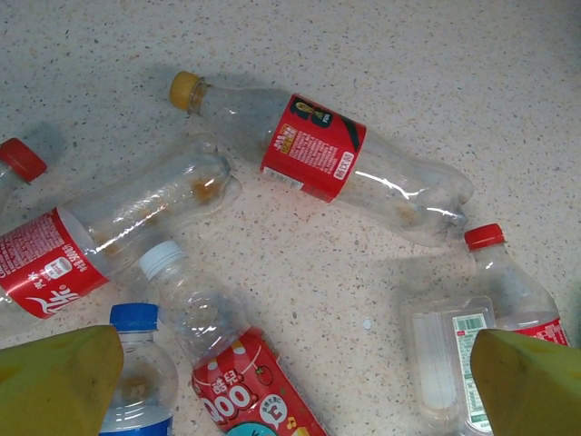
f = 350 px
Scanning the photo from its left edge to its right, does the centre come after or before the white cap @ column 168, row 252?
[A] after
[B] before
A
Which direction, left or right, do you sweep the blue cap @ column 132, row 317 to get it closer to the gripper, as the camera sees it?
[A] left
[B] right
B
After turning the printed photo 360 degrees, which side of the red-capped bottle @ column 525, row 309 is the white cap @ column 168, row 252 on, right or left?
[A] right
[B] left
B
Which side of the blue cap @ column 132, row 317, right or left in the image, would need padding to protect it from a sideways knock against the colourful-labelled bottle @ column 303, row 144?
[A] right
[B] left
A
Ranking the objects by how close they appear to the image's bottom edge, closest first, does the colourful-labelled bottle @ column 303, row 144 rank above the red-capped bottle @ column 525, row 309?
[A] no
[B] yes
A
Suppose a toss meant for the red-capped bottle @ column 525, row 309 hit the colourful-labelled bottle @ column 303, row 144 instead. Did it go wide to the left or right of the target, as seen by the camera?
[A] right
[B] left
B
